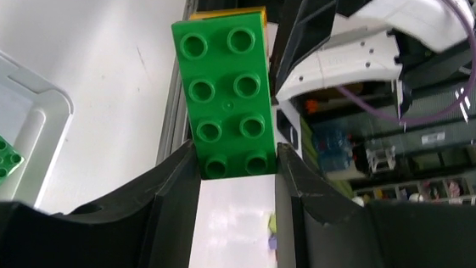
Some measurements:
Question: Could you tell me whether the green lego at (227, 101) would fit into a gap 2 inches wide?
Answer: Yes

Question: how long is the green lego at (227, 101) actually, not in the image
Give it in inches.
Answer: 2.5 inches

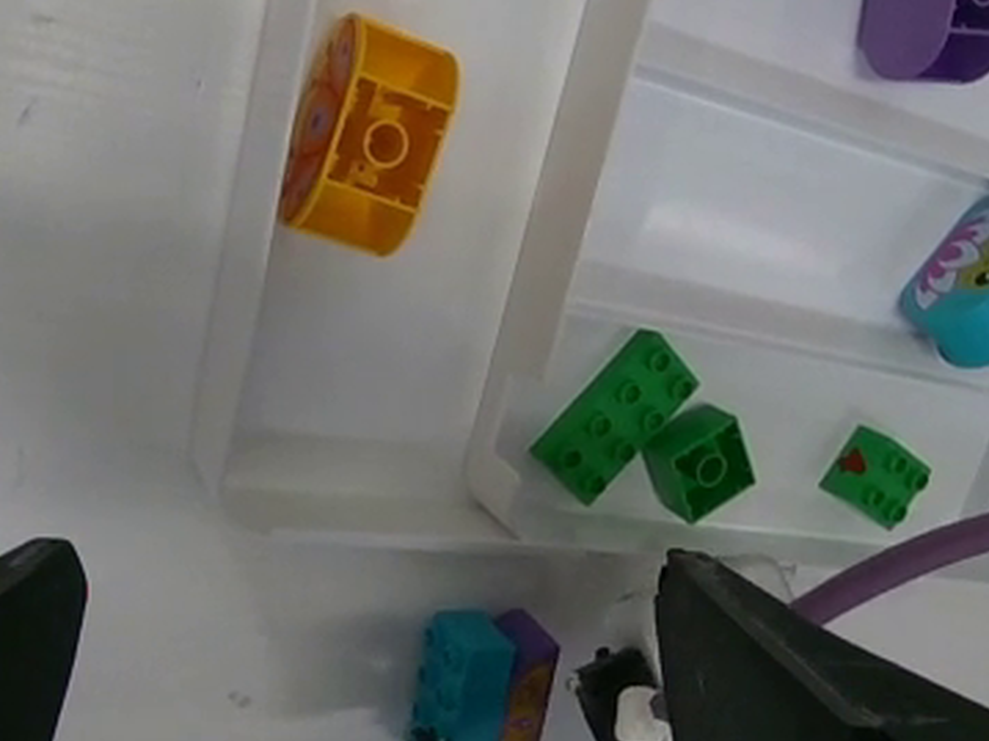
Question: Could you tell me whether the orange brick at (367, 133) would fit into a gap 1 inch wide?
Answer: No

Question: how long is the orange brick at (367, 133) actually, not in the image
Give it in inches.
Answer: 2.4 inches

